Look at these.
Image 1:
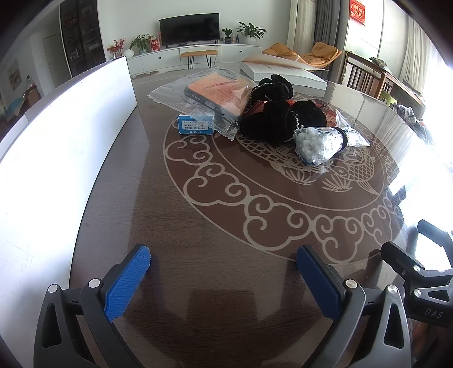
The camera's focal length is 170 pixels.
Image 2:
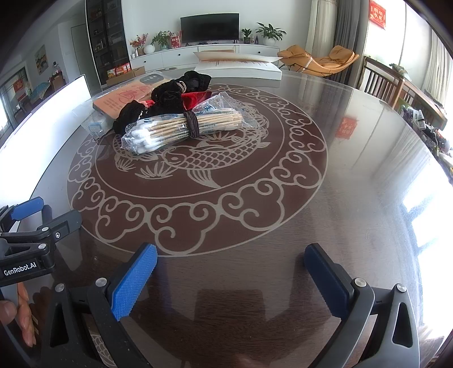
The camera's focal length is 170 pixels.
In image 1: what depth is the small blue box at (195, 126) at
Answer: The small blue box at (195, 126) lies at roughly 18.5 centimetres from the camera.
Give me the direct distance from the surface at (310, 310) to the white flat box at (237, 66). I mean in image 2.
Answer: A straight line from the surface at (310, 310) to the white flat box at (237, 66) would be 44.0 centimetres long.
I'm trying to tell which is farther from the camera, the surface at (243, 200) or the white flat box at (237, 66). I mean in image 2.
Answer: Between the white flat box at (237, 66) and the surface at (243, 200), the one that lies farther from the camera is the white flat box at (237, 66).
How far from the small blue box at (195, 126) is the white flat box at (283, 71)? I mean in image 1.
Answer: The actual distance between the white flat box at (283, 71) and the small blue box at (195, 126) is close to 32.4 centimetres.
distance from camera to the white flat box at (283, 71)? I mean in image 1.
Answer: The camera sees the white flat box at (283, 71) at a depth of 32.8 centimetres.
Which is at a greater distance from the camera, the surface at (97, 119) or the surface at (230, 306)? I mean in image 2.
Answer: Comparing how far the surface at (97, 119) and the surface at (230, 306) are from the camera, the farther is the surface at (97, 119).
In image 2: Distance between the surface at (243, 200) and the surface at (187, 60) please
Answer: The distance from the surface at (243, 200) to the surface at (187, 60) is 292.2 centimetres.
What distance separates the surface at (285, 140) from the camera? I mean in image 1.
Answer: The surface at (285, 140) has a depth from the camera of 17.2 centimetres.
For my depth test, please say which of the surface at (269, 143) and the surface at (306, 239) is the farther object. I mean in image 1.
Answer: Seen from the camera, of the surface at (269, 143) and the surface at (306, 239) the further one is the surface at (269, 143).
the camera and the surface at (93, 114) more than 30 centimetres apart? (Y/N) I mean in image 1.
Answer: N
